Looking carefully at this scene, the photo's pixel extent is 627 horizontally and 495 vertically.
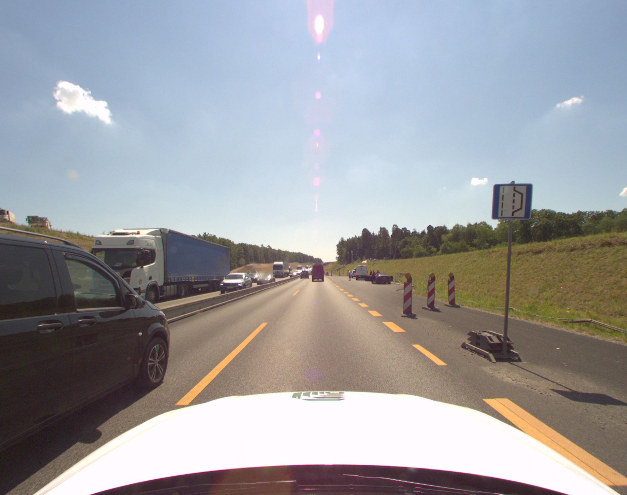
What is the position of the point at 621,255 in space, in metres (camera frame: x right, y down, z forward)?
(12.94, 0.33, 13.44)

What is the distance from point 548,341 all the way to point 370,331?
151 inches

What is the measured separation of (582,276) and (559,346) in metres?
10.1

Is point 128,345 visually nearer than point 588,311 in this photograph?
Yes

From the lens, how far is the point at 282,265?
78501 mm

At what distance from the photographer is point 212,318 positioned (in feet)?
35.9

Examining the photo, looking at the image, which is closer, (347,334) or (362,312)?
(347,334)

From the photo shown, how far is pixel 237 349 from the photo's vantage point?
6.36 metres

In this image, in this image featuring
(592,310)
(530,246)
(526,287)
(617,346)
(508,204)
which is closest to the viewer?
(508,204)

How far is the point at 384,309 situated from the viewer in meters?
12.8

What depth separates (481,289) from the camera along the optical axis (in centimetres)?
1953

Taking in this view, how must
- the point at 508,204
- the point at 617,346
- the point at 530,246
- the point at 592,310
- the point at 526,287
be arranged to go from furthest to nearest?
the point at 530,246 → the point at 526,287 → the point at 592,310 → the point at 617,346 → the point at 508,204

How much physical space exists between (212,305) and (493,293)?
15003 millimetres

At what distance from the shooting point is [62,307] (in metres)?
2.89

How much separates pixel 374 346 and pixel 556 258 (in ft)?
53.0

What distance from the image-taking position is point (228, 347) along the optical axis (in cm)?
667

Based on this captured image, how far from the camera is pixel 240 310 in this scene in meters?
12.9

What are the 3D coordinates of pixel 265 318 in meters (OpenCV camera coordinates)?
(-1.59, 2.36, 10.57)

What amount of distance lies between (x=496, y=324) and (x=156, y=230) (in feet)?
57.0

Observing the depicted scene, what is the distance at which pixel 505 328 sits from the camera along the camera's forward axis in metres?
8.32

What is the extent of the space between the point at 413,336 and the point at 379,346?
4.45 feet

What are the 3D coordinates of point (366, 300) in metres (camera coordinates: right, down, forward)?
(2.91, 2.85, 17.33)

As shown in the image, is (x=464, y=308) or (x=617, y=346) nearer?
(x=617, y=346)
